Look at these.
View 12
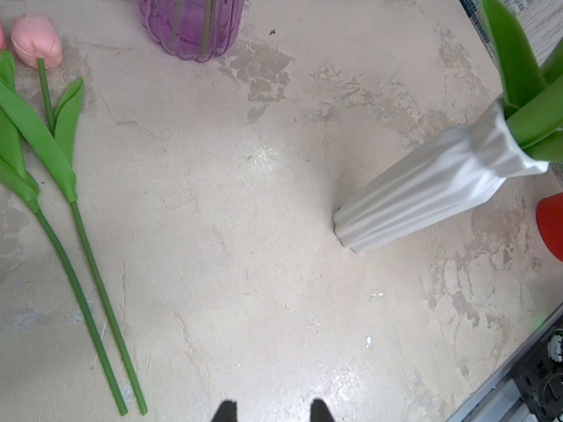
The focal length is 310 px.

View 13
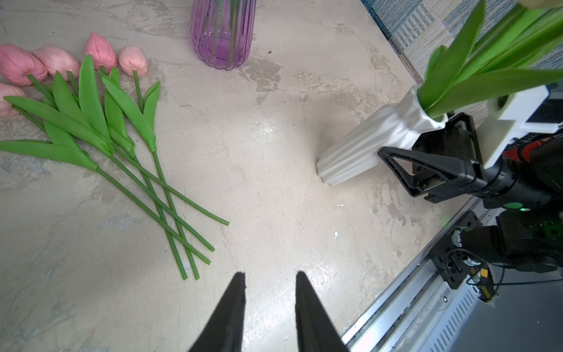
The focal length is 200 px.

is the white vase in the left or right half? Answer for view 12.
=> right
